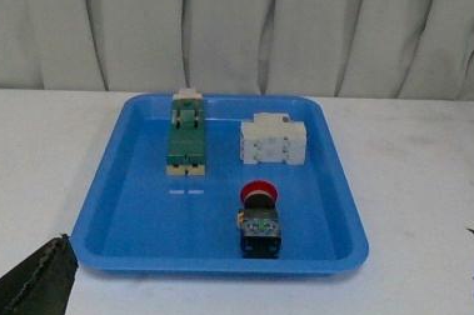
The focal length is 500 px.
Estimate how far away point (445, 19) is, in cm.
66.3
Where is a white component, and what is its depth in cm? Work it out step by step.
Pixel: (272, 139)
Edges: (240, 137), (305, 139)
Span in pixels = √((305 − 240)² + (139 − 137)²) = 65 px
Real span ≈ 7.5 cm
Depth = focal length × real span ÷ span in pixels = 500 × 7.5 ÷ 65 = 57.7 cm
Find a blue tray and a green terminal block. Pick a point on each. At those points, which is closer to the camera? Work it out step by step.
Blue tray: pixel (146, 220), depth ≈ 50.3 cm
Green terminal block: pixel (186, 160), depth ≈ 55.7 cm
Depths: 50.3 < 55.7
Closer to the camera: blue tray
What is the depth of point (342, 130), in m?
0.673
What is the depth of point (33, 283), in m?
0.082
